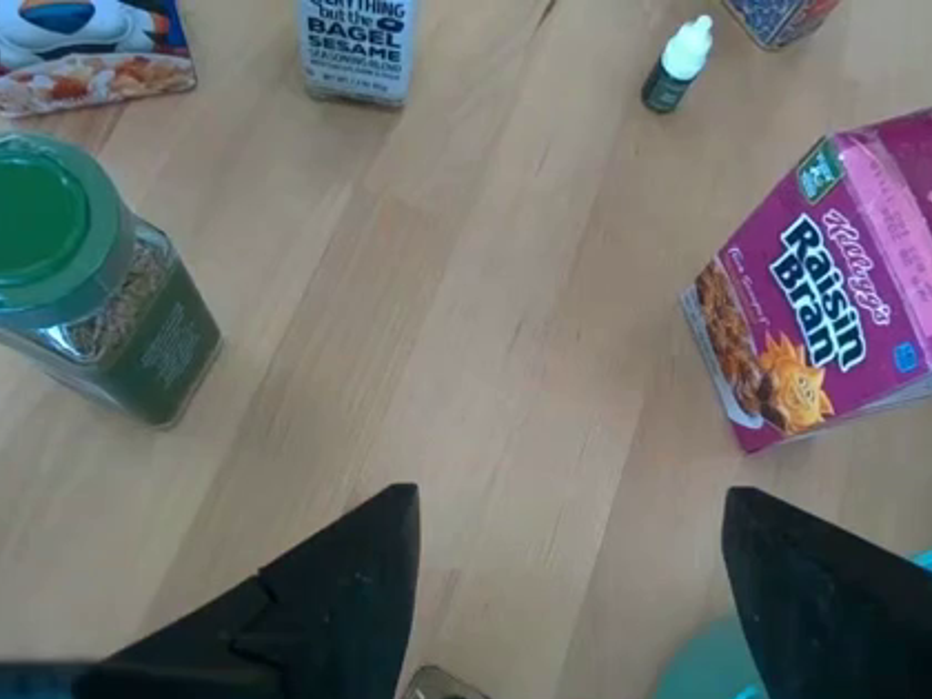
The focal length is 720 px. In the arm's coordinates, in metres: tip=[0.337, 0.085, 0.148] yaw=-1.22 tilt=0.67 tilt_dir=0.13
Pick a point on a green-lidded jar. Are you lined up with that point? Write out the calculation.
Green-lidded jar: at (29, 245)
Where the gripper would land, going straight down: (462, 576)
Gap right in the image ≈ -0.110 m
Gap up in the image ≈ 0.064 m
Image right, in the arm's axes = (cos(yaw), sin(yaw)) = (cos(-1.22), sin(-1.22)) = (0.344, -0.939)
Image up, in the arm's axes = (-sin(yaw), cos(yaw)) = (0.939, 0.344)
Move = gap right · image right + gap up · image up = -0.110 · (0.344, -0.939) + 0.064 · (0.939, 0.344) = (0.022, 0.125) m
Goal = tip + move = (0.337, 0.085) + (0.022, 0.125) = (0.359, 0.210) m
Distance to move = √(0.022² + 0.125²) = 0.127 m
Lined up (within 0.02 m)? 0.127 ≥ 0.02, so no
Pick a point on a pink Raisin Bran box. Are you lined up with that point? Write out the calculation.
Pink Raisin Bran box: at (866, 298)
Where the gripper would land, going straight down: (462, 576)
Gap right in the image ≈ 0.099 m
Gap up in the image ≈ 0.069 m
Image right, in the arm's axes = (cos(yaw), sin(yaw)) = (cos(-1.22), sin(-1.22)) = (0.344, -0.939)
Image up, in the arm's axes = (-sin(yaw), cos(yaw)) = (0.939, 0.344)
Move = gap right · image right + gap up · image up = 0.099 · (0.344, -0.939) + 0.069 · (0.939, 0.344) = (0.099, -0.069) m
Goal = tip + move = (0.337, 0.085) + (0.099, -0.069) = (0.436, 0.016) m
Distance to move = √(0.099² + (-0.069)²) = 0.121 m
Lined up (within 0.02 m)? 0.121 ≥ 0.02, so no
